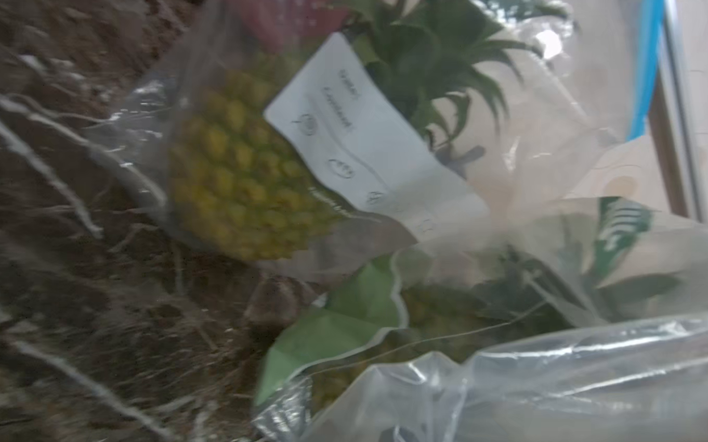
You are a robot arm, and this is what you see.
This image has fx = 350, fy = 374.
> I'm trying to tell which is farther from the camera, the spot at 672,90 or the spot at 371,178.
the spot at 672,90
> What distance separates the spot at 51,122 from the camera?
8.9 inches
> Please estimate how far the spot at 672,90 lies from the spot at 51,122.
28.0 inches
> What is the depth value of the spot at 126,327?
8.1 inches
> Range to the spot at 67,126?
9.1 inches
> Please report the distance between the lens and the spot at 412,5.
5.6 inches
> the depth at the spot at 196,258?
10.0 inches
